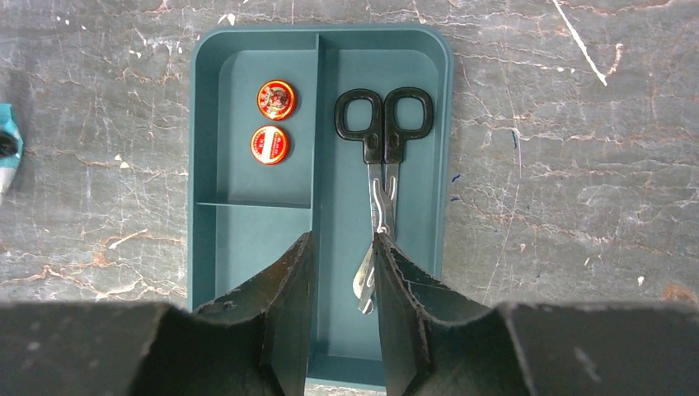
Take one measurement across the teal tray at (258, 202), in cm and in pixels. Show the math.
Real size: about 15.4 cm
Edges: (189, 201), (444, 207)
Size in the image = sqrt((444 - 189)^2 + (207 - 201)^2) = 255 px
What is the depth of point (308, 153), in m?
0.238
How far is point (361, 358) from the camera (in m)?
0.240
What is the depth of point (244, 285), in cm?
9.0
